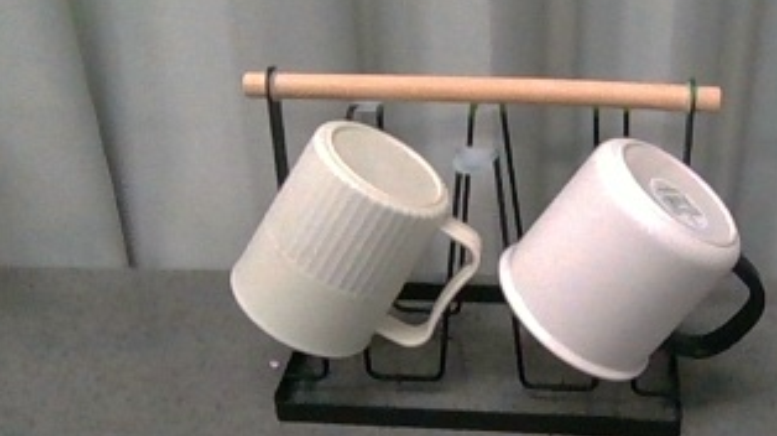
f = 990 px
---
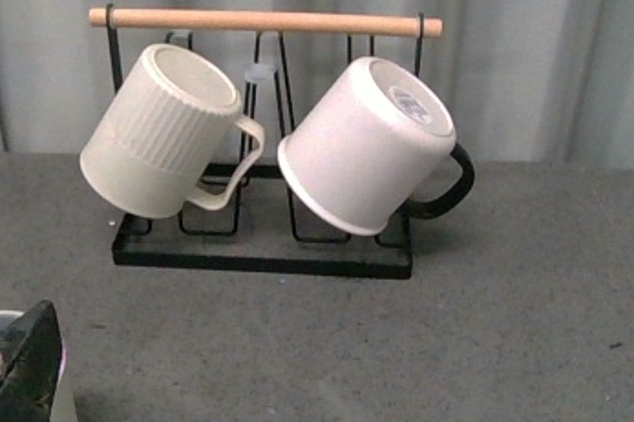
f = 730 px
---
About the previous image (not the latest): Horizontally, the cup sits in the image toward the right.
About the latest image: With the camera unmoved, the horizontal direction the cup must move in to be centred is right.
